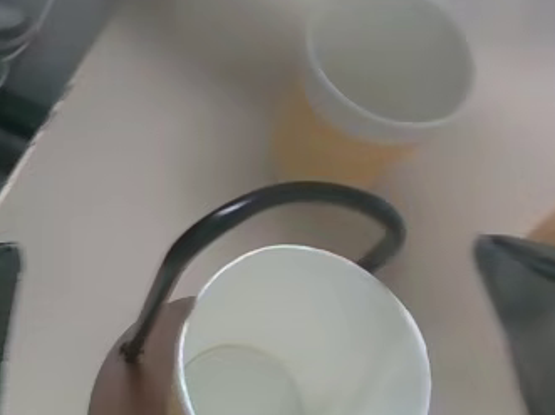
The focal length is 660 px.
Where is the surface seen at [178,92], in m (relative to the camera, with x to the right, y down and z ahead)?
(-0.051, -0.059, 0.335)

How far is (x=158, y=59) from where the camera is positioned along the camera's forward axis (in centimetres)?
34.1

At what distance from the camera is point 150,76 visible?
0.34 meters

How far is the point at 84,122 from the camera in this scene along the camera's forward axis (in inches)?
12.22

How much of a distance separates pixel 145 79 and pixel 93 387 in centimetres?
16.0

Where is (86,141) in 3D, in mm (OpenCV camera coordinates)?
(-91, -32, 306)

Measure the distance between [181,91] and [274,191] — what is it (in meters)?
0.17

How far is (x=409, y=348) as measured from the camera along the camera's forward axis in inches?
7.73

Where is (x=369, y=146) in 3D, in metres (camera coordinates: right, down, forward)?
(0.036, -0.025, 0.274)

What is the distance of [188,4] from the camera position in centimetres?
36.6

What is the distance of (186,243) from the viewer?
18.7cm

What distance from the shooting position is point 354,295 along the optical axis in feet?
0.68

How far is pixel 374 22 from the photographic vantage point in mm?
293

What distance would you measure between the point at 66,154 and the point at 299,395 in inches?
5.89

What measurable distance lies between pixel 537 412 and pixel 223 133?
25.7cm

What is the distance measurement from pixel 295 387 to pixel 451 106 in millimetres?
128

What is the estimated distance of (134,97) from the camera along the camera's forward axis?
0.33 metres
